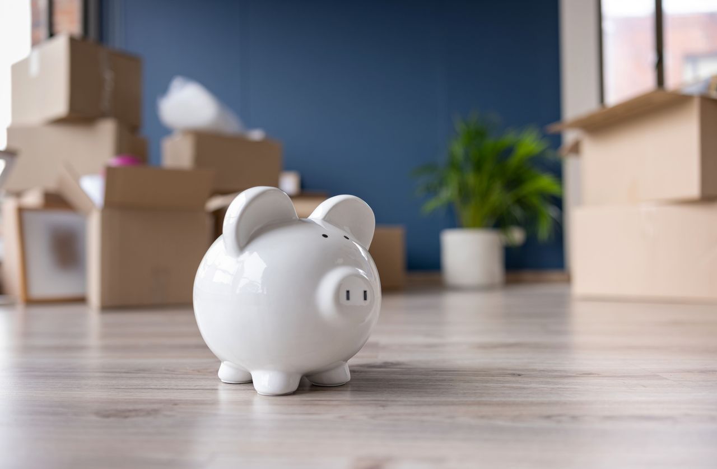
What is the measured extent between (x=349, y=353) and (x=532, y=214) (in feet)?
9.16

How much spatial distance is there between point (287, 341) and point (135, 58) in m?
2.09

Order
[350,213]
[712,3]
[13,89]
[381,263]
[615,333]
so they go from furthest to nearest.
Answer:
[712,3]
[381,263]
[13,89]
[615,333]
[350,213]

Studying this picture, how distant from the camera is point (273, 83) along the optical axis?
3.44 meters

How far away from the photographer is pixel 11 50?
2.32 meters

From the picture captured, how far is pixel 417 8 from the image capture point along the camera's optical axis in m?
3.45

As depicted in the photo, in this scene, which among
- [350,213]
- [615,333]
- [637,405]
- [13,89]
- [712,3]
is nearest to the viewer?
[637,405]

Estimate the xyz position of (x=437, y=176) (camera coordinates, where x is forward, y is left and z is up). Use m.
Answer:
(3.41, -0.45, 0.33)

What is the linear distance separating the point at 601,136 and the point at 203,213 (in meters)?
1.49

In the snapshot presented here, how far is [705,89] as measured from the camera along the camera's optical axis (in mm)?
2127

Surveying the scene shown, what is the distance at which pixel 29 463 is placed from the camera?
500mm

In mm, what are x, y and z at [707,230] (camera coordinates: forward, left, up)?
(1914, -1116, 13)

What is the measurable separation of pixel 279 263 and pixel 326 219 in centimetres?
13

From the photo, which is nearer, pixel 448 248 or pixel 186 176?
pixel 186 176

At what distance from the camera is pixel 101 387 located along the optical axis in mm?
776

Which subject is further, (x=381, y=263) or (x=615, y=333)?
(x=381, y=263)

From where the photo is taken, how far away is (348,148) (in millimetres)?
3441

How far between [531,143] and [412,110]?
71 centimetres

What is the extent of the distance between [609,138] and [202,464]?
2.08 meters

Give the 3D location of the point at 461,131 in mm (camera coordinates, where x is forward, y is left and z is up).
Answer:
(3275, -563, 564)

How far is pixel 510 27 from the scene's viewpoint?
11.3ft

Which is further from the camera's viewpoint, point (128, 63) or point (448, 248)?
point (448, 248)

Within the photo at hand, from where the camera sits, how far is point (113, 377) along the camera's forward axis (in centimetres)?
84
